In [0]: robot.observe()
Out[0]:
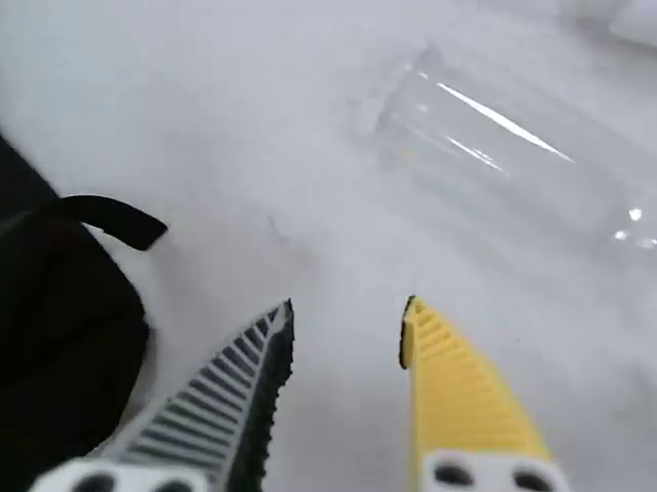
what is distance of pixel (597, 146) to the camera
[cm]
16.5 cm
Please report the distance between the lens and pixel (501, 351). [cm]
19.7 cm
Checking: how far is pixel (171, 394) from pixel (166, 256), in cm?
18.8 cm
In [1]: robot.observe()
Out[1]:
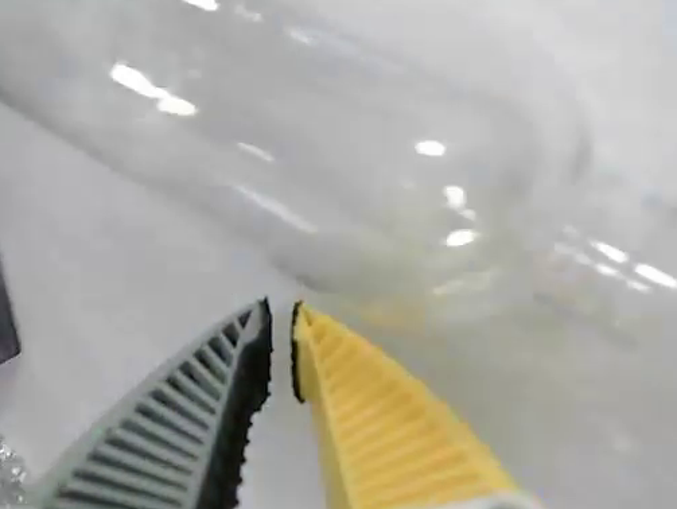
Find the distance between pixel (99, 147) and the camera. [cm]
16.0 cm
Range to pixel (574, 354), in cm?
11.9 cm
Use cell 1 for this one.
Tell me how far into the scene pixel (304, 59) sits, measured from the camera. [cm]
12.0 cm
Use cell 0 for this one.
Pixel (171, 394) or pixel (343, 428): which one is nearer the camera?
pixel (171, 394)
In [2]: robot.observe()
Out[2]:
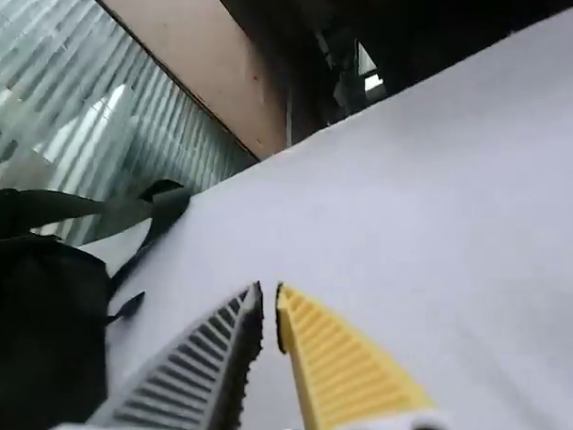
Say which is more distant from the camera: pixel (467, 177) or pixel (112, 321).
pixel (112, 321)
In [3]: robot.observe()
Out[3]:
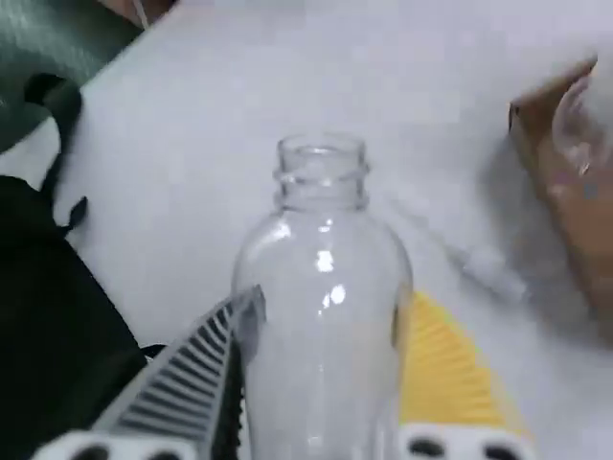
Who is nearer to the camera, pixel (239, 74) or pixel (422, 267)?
pixel (422, 267)
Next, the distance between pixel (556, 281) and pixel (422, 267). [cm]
8.3 cm
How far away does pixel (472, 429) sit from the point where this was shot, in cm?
10.0 cm
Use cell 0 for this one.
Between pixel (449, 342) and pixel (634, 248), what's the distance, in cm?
10.1 cm
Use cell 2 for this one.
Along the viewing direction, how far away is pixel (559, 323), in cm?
19.8 cm
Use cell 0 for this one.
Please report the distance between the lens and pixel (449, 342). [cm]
11.2 cm
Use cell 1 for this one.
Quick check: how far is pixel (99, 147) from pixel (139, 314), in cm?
5.4 cm
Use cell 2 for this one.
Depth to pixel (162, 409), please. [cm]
8.1 cm
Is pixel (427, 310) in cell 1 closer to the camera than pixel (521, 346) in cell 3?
yes
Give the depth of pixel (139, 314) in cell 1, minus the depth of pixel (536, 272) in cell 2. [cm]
-2.9 cm
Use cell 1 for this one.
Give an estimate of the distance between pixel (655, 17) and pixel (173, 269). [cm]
12.7 cm
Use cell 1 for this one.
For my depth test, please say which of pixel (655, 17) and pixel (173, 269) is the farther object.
pixel (173, 269)
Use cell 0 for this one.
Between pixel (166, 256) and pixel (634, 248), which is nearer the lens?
pixel (634, 248)
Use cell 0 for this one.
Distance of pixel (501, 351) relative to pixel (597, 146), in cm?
8.9 cm
